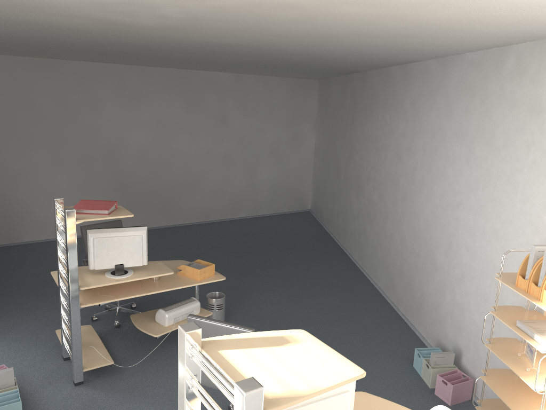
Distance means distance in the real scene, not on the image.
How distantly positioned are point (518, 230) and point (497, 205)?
33 centimetres

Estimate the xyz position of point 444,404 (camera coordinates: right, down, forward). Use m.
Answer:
(1.47, 1.71, 4.07)

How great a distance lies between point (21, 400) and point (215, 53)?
3.94m

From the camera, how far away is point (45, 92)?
24.9 ft

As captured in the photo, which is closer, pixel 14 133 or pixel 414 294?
pixel 414 294

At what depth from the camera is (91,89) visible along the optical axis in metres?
7.96

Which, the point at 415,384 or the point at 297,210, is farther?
the point at 297,210

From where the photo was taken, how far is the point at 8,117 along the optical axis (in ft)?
24.2

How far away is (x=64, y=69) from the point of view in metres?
7.68

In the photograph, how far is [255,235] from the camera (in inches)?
352

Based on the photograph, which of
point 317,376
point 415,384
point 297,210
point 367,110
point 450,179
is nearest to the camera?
point 317,376

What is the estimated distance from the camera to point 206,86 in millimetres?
9108

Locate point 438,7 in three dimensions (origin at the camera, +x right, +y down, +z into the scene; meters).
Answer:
(0.86, -1.03, 2.46)

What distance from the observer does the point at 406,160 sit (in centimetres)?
573

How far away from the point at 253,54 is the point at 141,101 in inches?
146

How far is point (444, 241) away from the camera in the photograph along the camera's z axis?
4.75m

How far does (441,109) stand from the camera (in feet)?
16.0

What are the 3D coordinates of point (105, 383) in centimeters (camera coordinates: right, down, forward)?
(-147, 156, 416)

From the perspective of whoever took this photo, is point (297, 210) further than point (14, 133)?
Yes

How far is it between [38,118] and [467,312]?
6876 millimetres

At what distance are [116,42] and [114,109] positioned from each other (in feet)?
12.0

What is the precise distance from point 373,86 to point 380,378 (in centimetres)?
422

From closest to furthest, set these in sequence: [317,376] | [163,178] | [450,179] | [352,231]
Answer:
[317,376] < [450,179] < [352,231] < [163,178]
